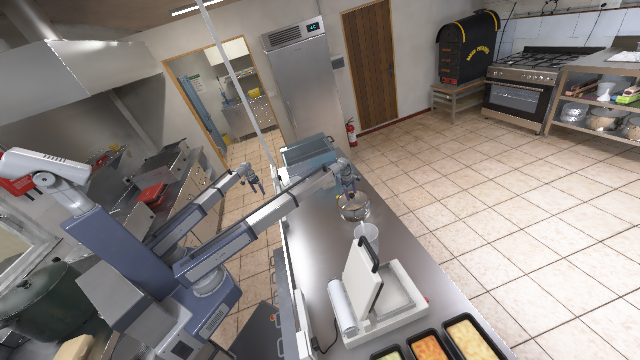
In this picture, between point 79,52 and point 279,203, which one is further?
point 79,52

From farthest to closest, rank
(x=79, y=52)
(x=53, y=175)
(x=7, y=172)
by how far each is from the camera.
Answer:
(x=79, y=52) → (x=53, y=175) → (x=7, y=172)

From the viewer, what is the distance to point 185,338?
33.99 inches

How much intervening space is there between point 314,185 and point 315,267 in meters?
0.45

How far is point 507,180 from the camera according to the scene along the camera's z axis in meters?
2.52

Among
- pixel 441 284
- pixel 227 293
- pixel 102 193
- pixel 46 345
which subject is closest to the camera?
pixel 227 293

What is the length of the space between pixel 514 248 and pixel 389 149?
2.14m

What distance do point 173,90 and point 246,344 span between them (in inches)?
129.59

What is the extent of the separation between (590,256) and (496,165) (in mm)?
1286

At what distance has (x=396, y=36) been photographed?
11.771ft

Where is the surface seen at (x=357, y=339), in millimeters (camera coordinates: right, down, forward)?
(142, 605, 859)

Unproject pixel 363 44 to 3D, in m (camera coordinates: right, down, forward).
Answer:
(0.681, -2.122, 3.543)

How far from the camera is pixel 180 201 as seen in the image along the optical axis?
2381 millimetres

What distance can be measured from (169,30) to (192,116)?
108.7 centimetres

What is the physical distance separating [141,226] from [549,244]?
133.30 inches

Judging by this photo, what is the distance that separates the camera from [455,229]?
220.5 centimetres

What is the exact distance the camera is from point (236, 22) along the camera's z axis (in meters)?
3.00

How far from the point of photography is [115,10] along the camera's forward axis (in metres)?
2.83

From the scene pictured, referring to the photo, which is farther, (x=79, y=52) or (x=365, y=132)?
(x=365, y=132)

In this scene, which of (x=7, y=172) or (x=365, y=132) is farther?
(x=365, y=132)

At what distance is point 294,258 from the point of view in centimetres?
131.3

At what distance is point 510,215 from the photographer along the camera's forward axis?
2.17 metres

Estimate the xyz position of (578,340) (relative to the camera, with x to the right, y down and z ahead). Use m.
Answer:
(1.577, 0.979, 1.380)
